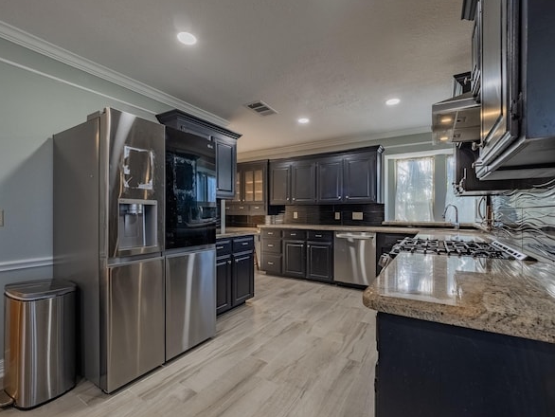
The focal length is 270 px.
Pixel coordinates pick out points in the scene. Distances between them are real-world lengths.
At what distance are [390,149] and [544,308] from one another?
409cm

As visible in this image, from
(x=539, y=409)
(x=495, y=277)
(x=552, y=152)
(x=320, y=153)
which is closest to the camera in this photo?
(x=539, y=409)

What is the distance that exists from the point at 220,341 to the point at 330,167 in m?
3.34

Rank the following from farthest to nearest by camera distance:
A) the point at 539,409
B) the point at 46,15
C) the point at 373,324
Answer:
1. the point at 373,324
2. the point at 46,15
3. the point at 539,409

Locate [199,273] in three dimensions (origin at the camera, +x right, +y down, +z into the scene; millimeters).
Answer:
(-705, 592, 2427)

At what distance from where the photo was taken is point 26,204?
84.7 inches

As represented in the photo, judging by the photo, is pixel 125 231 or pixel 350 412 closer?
pixel 350 412

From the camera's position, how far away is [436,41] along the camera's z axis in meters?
2.10

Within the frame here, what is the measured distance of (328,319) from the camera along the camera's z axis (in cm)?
297

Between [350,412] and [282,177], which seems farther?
[282,177]

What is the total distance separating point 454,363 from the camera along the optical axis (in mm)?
777

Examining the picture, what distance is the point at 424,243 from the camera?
223cm

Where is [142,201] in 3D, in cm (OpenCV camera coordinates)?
(-97, -5, 196)

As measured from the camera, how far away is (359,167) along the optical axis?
4459 millimetres

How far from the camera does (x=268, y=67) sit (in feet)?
8.18

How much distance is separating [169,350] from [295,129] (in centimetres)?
347

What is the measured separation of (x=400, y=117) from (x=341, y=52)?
193 cm

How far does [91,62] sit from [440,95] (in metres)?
3.53

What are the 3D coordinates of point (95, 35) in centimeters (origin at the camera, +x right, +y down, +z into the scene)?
(-138, -130, 209)

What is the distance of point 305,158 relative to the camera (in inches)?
198

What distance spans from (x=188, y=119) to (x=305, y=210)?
2.99 m

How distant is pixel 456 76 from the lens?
227cm

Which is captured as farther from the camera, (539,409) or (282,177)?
(282,177)
